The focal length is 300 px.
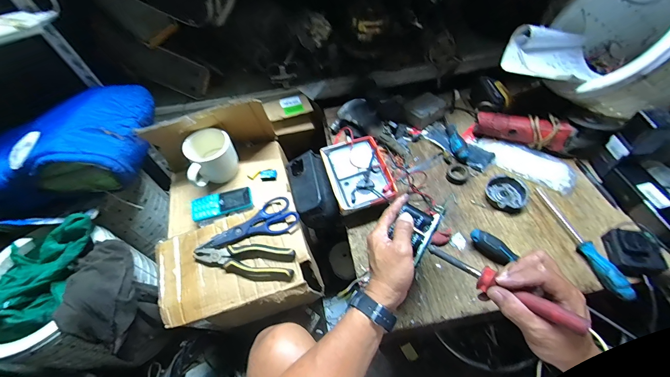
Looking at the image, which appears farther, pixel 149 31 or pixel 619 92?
pixel 149 31

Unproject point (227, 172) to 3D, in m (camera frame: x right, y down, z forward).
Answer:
(-0.246, -0.036, 0.688)

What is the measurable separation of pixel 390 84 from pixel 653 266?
0.695 meters

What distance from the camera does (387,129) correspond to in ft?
2.634

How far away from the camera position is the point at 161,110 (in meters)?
0.806

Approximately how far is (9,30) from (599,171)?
119.9 cm

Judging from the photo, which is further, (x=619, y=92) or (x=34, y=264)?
(x=34, y=264)

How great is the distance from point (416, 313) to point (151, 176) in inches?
34.51

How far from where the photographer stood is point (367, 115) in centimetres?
76.9

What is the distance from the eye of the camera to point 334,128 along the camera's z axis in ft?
2.574

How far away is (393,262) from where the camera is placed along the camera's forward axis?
15.40 inches

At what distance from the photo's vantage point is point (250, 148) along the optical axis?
2.510 ft

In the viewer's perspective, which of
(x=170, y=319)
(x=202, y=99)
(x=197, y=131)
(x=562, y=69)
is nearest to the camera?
(x=170, y=319)

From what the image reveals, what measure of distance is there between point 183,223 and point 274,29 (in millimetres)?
553

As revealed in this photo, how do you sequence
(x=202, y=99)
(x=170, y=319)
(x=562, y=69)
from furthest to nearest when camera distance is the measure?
(x=202, y=99) > (x=562, y=69) > (x=170, y=319)

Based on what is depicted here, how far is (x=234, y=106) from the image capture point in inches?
24.54

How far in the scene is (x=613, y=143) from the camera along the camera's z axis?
63.7 centimetres

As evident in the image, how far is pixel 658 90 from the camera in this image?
581 mm

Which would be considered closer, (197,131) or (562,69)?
(197,131)

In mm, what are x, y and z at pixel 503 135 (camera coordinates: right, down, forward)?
(421, -133, 750)

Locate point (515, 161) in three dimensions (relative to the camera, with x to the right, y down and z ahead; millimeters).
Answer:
(432, -65, 719)

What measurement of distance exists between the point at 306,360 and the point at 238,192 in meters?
0.390

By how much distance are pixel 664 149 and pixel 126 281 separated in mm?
1297
